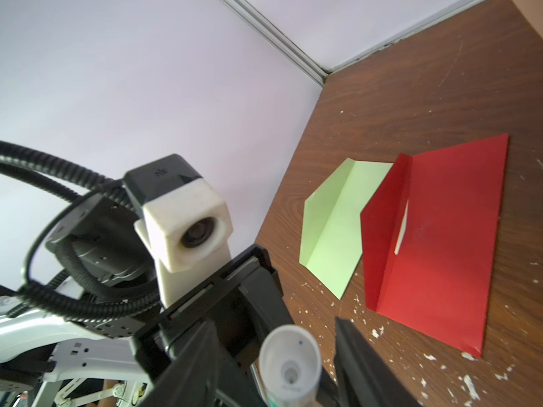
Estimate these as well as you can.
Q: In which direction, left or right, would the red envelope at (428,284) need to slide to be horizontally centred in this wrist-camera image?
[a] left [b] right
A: a
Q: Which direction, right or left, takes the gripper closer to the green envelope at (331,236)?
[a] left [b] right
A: b
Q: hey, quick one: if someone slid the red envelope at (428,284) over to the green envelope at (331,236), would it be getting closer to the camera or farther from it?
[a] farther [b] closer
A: a
